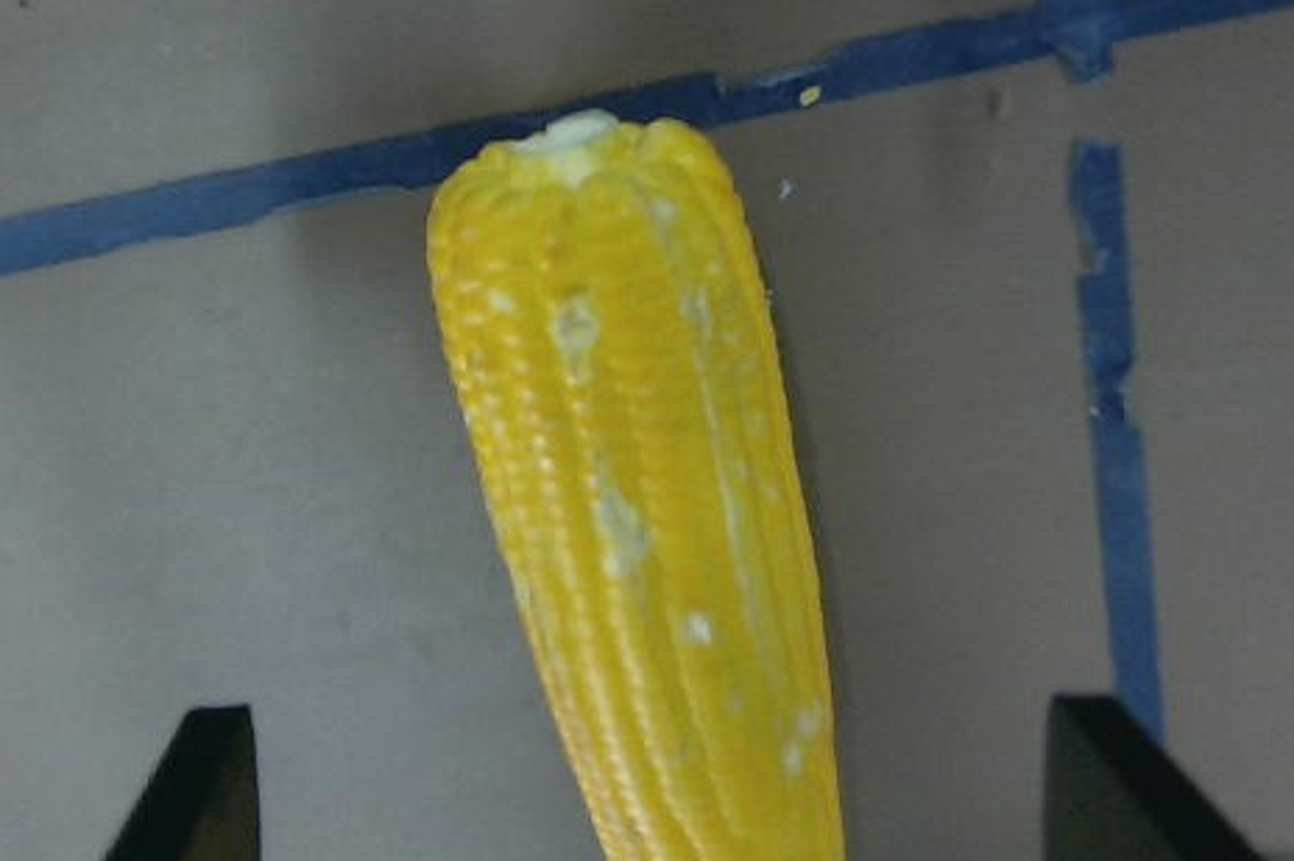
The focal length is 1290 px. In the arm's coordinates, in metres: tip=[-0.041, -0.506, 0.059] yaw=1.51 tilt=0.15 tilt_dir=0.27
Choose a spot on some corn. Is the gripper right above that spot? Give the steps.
Corn: at (592, 257)
Spot straight below the gripper: (611, 585)
Error right in the picture ≈ -0.001 m
Error up in the picture ≈ 0.051 m
Picture right, in the arm's axes = (cos(yaw), sin(yaw)) = (cos(1.51), sin(1.51)) = (0.061, 0.998)
Picture up, in the arm's axes = (-sin(yaw), cos(yaw)) = (-0.998, 0.061)
Move = error right · picture right + error up · picture up = -0.001 · (0.061, 0.998) + 0.051 · (-0.998, 0.061) = (-0.051, 0.002) m
Goal = tip + move = (-0.041, -0.506) + (-0.051, 0.002) = (-0.092, -0.504) m
Length of the move = √((-0.051)² + 0.002²) = 0.051 m
Lined up (within 0.02 m)? 0.051 ≥ 0.02, so no
